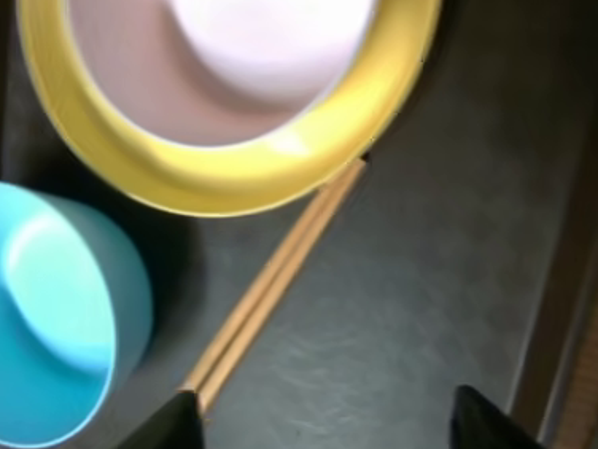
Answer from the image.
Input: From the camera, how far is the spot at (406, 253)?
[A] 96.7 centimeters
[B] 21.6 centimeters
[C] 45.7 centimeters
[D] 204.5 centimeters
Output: B
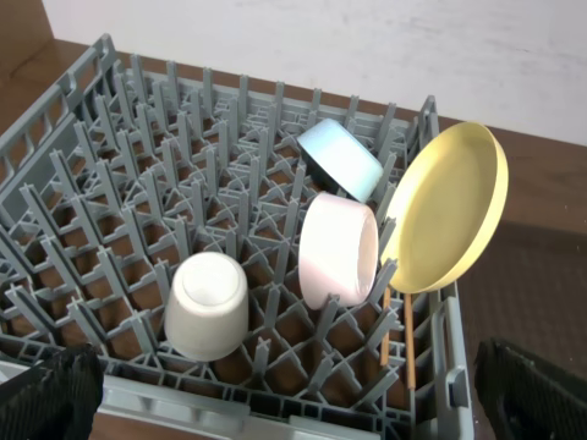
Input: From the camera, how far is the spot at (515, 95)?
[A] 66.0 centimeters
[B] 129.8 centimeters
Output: A
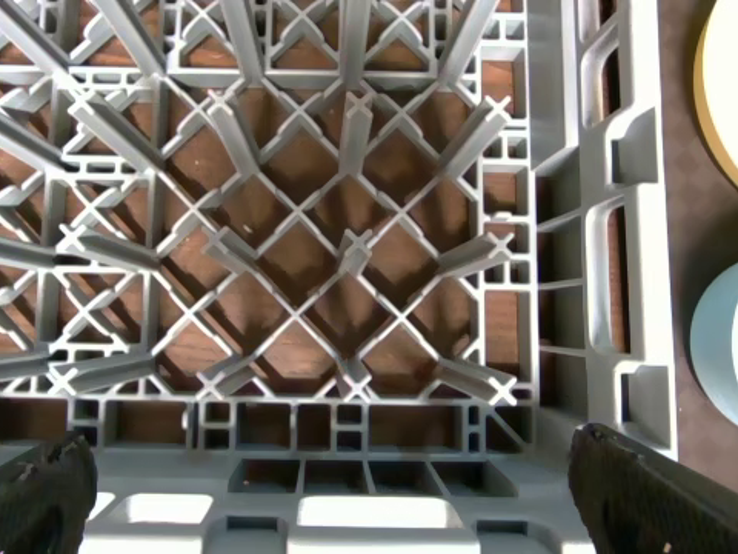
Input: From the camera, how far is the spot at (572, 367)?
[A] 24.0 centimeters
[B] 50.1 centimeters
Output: A
